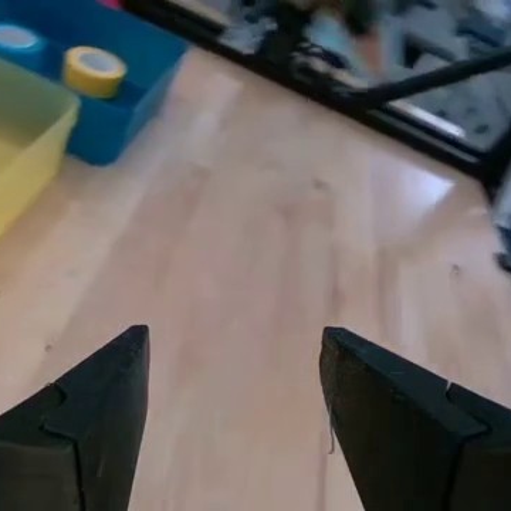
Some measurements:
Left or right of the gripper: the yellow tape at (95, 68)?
Left, as far as I can tell.

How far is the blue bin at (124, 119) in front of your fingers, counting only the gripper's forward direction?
That'd be 0.297 meters.

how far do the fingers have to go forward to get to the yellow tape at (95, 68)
That'd be 0.417 meters.

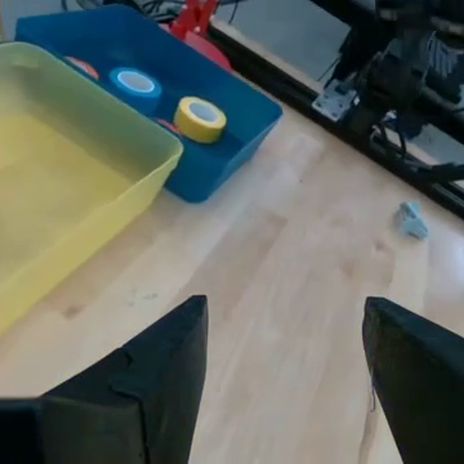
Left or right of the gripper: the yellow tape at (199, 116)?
Left, as far as I can tell.

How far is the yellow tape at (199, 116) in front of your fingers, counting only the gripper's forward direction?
That'd be 0.421 meters.

